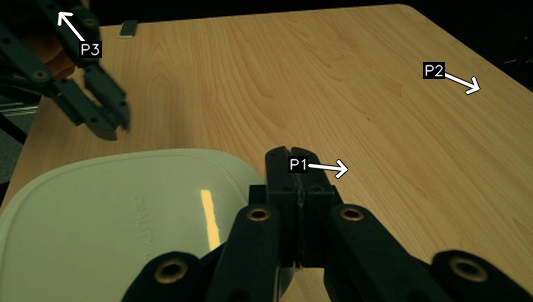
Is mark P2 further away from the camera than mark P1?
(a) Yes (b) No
(a)
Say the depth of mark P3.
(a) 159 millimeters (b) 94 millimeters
(a)
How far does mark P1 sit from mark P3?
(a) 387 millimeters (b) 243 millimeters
(b)
